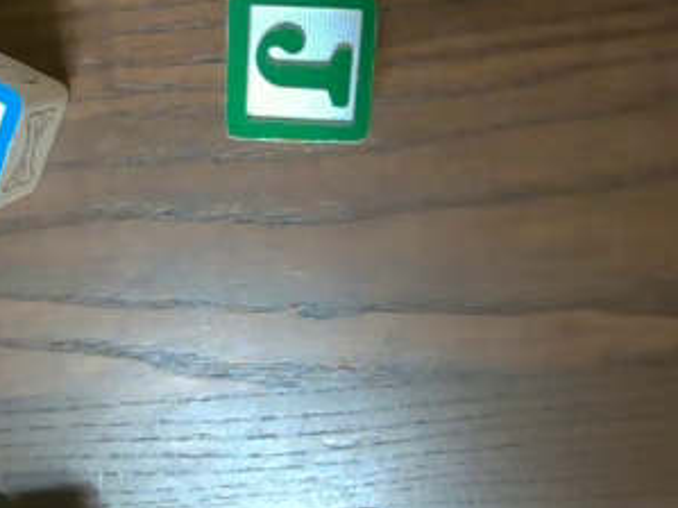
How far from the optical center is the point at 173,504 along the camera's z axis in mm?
216

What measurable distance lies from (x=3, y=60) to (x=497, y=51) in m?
0.119

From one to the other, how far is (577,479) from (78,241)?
6.08 inches

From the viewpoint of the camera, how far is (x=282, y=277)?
197 millimetres

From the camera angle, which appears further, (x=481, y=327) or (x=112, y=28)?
(x=481, y=327)

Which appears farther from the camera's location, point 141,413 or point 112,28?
point 141,413

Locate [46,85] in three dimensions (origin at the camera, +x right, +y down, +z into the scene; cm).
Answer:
(-7.1, -4.1, 17.4)

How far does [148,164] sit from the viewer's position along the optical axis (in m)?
0.189

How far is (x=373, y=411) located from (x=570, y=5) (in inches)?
4.45

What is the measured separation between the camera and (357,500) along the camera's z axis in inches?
8.48

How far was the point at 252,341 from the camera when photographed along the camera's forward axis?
0.202 metres

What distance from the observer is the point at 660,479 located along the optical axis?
0.701 ft

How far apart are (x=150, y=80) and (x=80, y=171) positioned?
0.100 feet

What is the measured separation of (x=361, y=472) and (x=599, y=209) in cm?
9.6

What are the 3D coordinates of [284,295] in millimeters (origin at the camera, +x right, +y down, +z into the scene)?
(-15, 11, 199)

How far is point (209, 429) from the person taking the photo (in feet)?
0.687

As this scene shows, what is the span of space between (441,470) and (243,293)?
3.02 inches

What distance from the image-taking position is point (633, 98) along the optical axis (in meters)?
0.187

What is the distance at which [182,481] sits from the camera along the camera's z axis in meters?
0.214

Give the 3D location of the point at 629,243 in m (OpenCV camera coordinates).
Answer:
(0.072, -0.002, 0.196)
